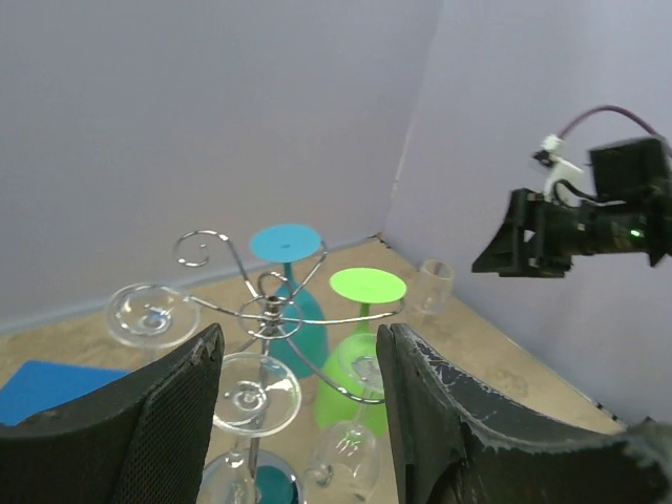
Tell me the distance between the camera and the spot at (427, 197). Tell me briefly.
Around 1.139 meters.

Estimate how far the spot at (549, 162) lies from the spot at (532, 482) in the physical scene. Tell me briefly.
Straight line: 0.582 meters.

The spot at (185, 397) further away than the spot at (594, 182)?
No.

Given 0.022 meters, is the spot at (532, 482) nearer the camera than that?
No.

i need the depth for the spot at (18, 347)
Answer in a sentence.
The spot at (18, 347) sits about 0.709 meters away.

What's the distance between the spot at (427, 197) and the spot at (406, 101)? Answer in a sentence.
I'd say 0.240 meters.

Judging from the image, how far is the spot at (18, 347) from the spot at (185, 397)? Tell me briefly.
0.777 meters or so.

What is the depth value of the spot at (549, 162)? Tell me briefly.
Estimated at 0.560 meters.

